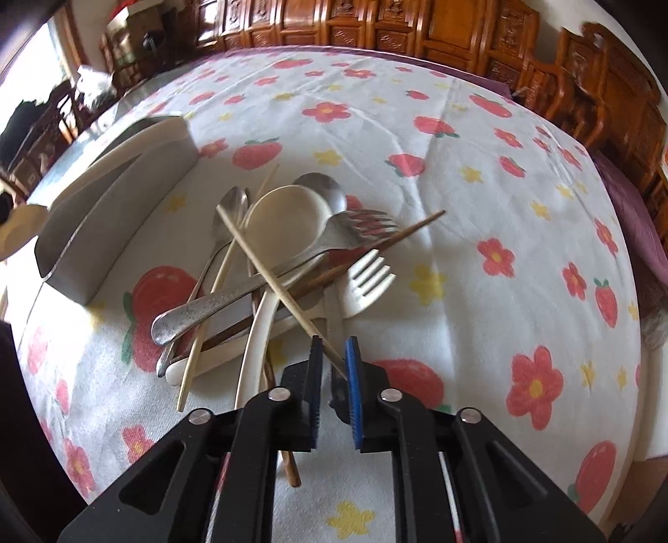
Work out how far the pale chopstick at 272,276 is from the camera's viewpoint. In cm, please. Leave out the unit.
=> 14.2
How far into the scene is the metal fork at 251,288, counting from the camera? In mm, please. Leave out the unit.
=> 140
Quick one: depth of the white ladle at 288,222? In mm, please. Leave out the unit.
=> 155
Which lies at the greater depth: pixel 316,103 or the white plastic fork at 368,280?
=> pixel 316,103
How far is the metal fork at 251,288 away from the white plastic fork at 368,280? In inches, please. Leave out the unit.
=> 2.6
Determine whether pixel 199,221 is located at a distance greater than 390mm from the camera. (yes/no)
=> no
